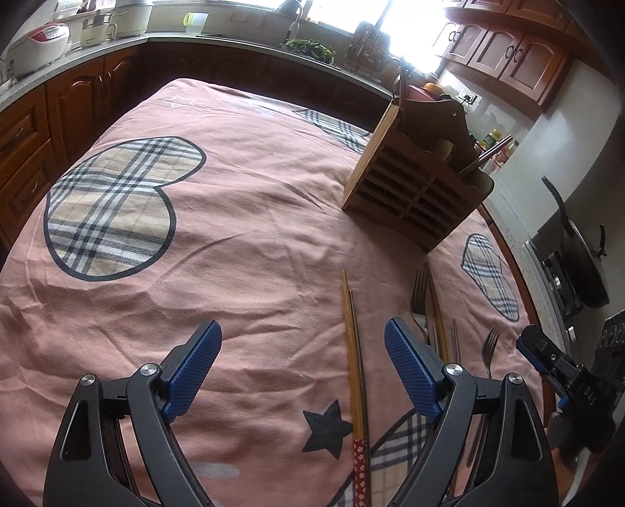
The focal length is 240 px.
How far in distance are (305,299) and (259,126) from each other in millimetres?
289

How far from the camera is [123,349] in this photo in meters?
0.112

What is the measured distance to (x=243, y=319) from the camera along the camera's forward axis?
157mm

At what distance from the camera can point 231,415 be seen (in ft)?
0.381

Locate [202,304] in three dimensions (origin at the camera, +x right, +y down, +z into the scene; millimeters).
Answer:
(-67, 33, 152)

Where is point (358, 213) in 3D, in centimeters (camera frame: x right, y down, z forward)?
(7.1, -5.3, 28.9)

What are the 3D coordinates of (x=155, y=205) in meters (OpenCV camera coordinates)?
(-0.127, -0.044, 0.181)

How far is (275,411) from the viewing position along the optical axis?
0.418 ft

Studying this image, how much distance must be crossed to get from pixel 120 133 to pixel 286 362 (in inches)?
13.15

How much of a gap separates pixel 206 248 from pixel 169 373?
0.401 feet

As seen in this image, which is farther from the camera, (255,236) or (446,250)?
(446,250)

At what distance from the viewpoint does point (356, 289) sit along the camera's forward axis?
8.43 inches

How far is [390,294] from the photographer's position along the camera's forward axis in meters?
0.227

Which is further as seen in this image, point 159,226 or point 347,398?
point 159,226

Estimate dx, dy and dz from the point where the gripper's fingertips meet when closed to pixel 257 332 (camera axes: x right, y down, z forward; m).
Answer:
(-0.029, 0.017, 0.026)

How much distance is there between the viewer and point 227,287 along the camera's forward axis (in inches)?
6.63

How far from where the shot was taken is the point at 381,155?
0.223m

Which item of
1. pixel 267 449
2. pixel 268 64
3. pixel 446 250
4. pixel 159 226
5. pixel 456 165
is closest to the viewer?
pixel 267 449

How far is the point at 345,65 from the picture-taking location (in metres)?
1.186

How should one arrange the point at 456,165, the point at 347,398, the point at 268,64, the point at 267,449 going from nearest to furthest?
the point at 267,449 < the point at 347,398 < the point at 456,165 < the point at 268,64

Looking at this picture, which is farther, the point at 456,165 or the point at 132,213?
the point at 456,165

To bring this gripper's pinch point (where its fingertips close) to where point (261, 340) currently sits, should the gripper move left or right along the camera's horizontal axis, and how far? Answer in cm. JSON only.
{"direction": "left", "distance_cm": 2.6}

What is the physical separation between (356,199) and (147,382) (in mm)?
263

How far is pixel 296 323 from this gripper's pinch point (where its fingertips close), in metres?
0.044

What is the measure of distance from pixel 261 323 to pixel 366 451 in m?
0.127

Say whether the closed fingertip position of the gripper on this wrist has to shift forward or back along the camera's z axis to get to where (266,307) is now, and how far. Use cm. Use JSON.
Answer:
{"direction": "forward", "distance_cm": 4.0}

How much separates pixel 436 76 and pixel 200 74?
69.15 inches
